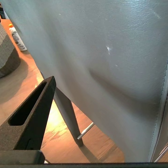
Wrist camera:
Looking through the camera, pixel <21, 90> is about 120 cm away.
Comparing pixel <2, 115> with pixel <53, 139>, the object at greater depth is pixel <2, 115>.
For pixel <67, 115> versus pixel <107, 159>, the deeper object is pixel <107, 159>.
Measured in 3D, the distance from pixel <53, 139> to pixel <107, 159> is 31 cm.
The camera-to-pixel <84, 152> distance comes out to 75 cm.
